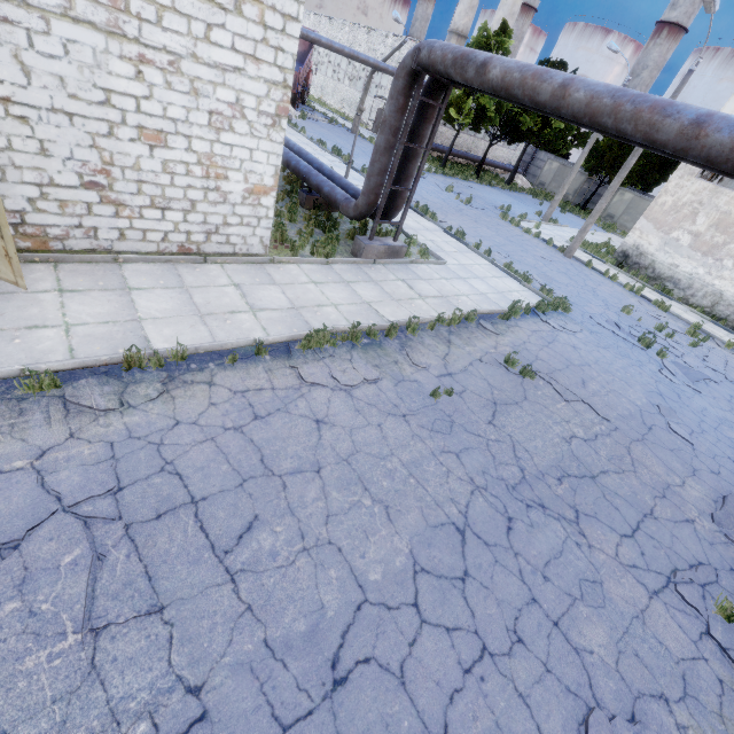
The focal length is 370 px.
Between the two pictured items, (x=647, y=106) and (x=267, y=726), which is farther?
(x=647, y=106)

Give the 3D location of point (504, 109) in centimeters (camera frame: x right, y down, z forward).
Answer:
(1104, -2074, 2956)

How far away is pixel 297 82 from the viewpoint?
97.9 feet

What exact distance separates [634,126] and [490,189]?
29754 millimetres

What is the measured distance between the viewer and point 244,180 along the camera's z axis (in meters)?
8.22

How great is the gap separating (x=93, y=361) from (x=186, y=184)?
4422 mm

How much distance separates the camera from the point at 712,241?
19.1m

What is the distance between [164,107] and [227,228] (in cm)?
253

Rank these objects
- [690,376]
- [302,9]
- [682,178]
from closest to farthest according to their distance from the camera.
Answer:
[302,9]
[690,376]
[682,178]

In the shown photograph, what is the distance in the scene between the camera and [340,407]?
620 cm

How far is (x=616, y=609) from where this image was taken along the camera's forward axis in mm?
4891

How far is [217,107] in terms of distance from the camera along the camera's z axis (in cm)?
707

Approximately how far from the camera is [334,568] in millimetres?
4211

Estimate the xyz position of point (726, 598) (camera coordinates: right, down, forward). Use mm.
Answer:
(5201, 3343, 5309)

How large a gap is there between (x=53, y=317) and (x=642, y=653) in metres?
9.52

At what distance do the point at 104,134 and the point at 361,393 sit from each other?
642cm

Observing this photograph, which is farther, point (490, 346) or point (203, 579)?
point (490, 346)

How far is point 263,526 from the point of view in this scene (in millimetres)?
4320

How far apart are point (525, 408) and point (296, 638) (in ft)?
20.2

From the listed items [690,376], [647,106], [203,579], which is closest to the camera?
[203,579]

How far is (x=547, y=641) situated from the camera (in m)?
4.30

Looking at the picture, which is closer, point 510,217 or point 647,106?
point 647,106

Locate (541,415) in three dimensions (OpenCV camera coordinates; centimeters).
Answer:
(374, 104, 785)
